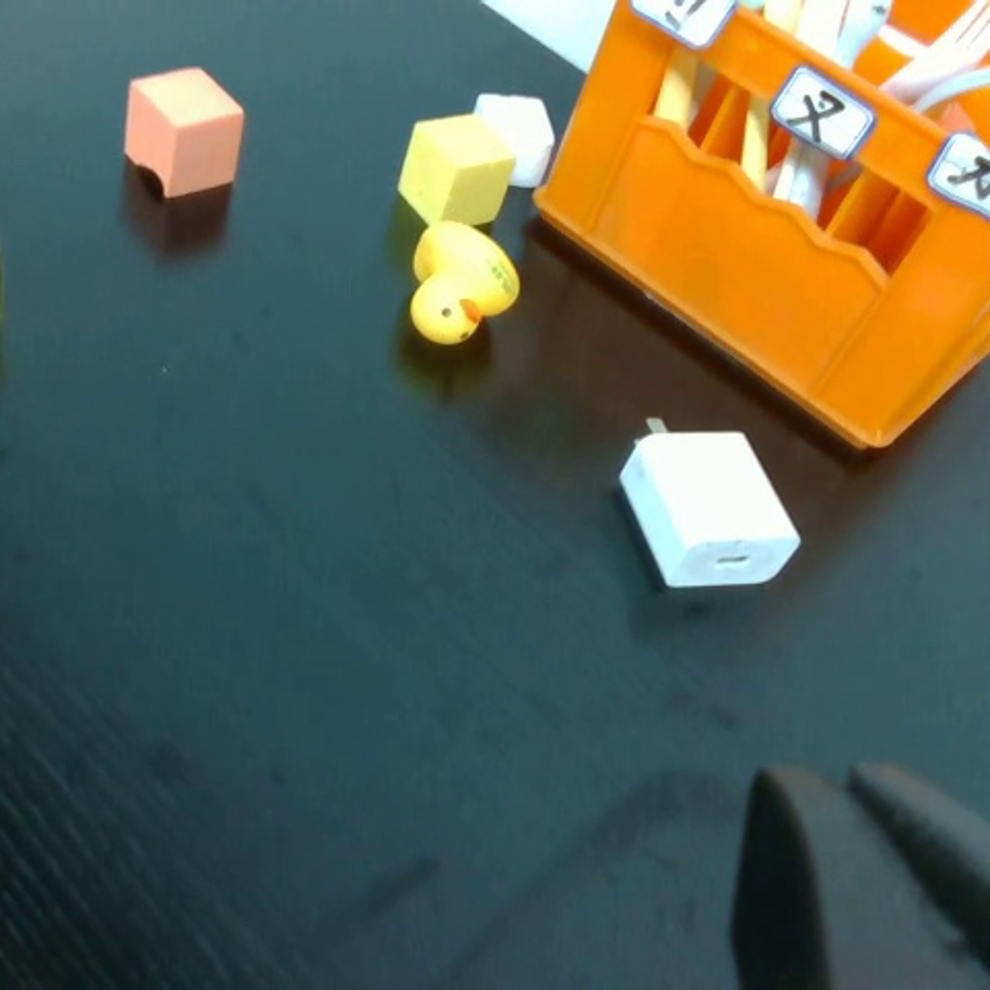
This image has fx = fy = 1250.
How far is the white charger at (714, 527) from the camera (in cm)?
47.7
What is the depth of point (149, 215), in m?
0.532
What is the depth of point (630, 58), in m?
0.534
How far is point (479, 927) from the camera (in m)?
0.370
